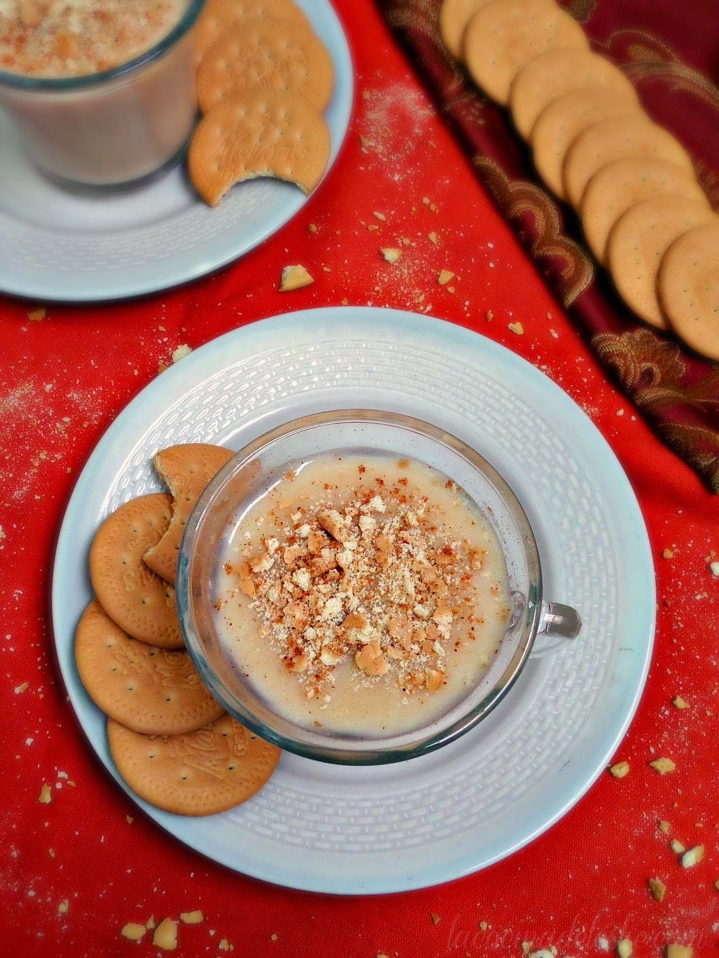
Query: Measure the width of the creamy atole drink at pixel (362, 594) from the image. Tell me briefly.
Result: Probably around 0.098 metres.
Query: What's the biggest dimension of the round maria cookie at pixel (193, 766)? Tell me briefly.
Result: It measures roughly 0.056 metres.
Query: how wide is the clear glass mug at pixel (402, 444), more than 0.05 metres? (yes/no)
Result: Yes.
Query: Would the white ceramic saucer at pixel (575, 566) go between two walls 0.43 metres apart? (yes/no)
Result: Yes.
